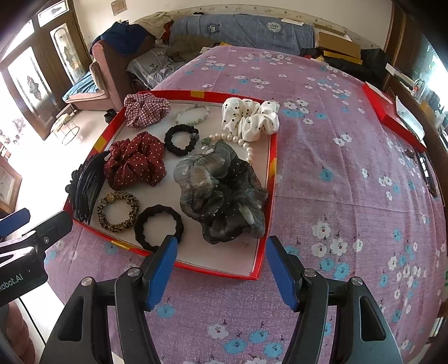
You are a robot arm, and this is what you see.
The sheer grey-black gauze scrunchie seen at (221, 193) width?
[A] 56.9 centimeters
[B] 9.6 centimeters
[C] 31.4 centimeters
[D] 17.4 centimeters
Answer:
B
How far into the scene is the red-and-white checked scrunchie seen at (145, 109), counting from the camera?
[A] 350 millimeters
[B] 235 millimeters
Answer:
B
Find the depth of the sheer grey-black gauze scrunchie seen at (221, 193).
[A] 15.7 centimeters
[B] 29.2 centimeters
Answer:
A
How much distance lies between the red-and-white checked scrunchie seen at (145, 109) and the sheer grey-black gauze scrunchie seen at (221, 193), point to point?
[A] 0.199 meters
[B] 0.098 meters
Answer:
A
